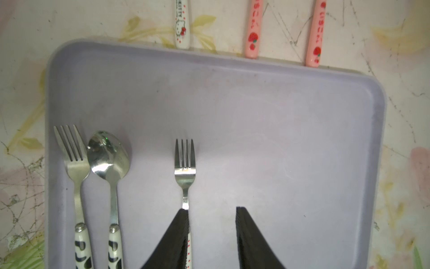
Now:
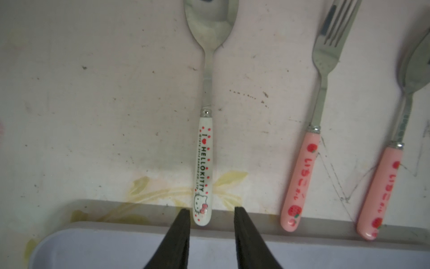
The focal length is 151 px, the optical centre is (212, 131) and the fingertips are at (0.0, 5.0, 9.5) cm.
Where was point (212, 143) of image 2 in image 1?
out of view
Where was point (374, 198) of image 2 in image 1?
[313, 33]
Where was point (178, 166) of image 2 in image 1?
[162, 9]
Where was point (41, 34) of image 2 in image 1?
out of view
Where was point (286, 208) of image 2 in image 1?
[247, 38]
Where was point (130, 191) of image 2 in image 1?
[125, 29]
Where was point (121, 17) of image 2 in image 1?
out of view
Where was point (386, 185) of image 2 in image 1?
[319, 21]
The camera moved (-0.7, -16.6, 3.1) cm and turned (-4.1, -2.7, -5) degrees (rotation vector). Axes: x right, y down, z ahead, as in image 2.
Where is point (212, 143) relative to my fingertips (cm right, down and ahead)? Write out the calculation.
Match in image 1: out of view, so can't triangulate
Depth ≈ 11.5 cm
Right of the camera = (x − centre x) × depth ÷ focal length = (212 − 212) × 11.5 ÷ 151 = 0.0 cm
Down from the camera = (y − centre y) × depth ÷ focal length = (143 − 131) × 11.5 ÷ 151 = 0.9 cm
From the fingertips = (right, down, depth) − fingertips = (0.0, 0.9, 11.5) − (0.0, 5.0, 9.5) = (0.0, -4.1, 2.0) cm
Is that point where the fingertips would close? no
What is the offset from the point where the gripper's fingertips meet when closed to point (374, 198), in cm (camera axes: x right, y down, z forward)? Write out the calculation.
Match in image 1: (313, 33)
Lens distortion: small
Corrected for the turn = (313, 33) rotated by (4.1, 2.7, 5) degrees = (339, 23)
Shift in y = 23 − 198 = -175 px
Pixels from centre = 23 − 131 = -108 px
Depth = (focal length × move down − pixels from centre × move ahead) ÷ shift = (151 × (-16.6) − (-108) × 3.1) ÷ (-175) = (-2506.6 − (-334.8)) ÷ (-175) = -2171.8 ÷ (-175) = 12.4 cm
Right of the camera ≈ 13.4 cm
Down from the camera ≈ 5.3 cm
From the fingertips = (right, down, depth) − fingertips = (13.4, 5.3, 12.4) − (0.0, 5.0, 9.5) = (13.4, 0.3, 2.9) cm
Is that point where the fingertips would close? no
